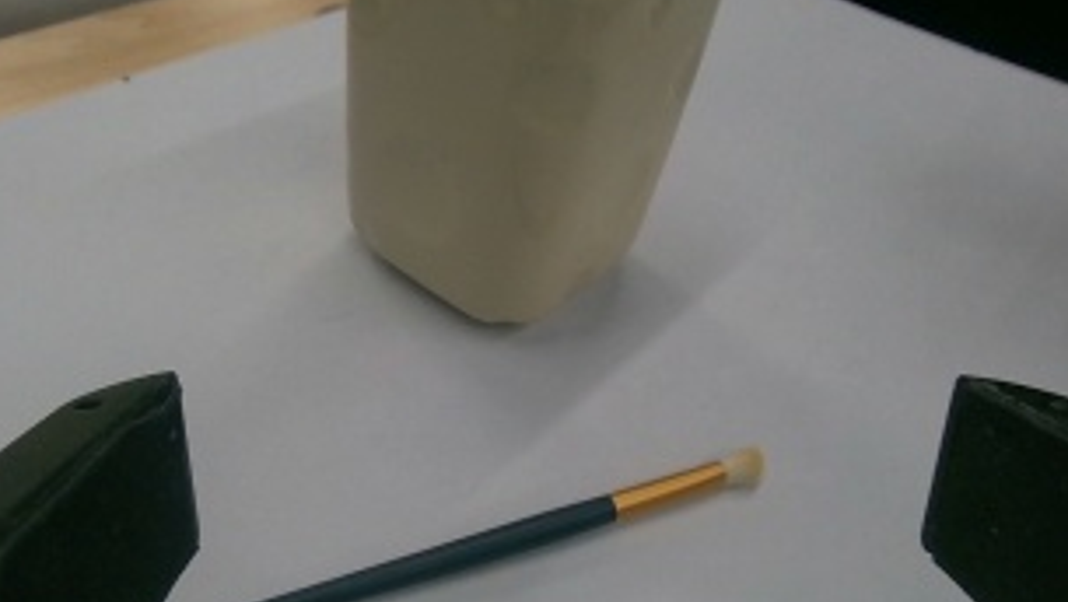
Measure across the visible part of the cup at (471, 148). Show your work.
Actual size ≈ 9.7 cm
Endpoints: (348, 148), (670, 148)
Size in pixels = 670 - 348 = 322 px
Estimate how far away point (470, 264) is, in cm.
22.4
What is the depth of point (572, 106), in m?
0.180
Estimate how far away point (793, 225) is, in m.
0.307
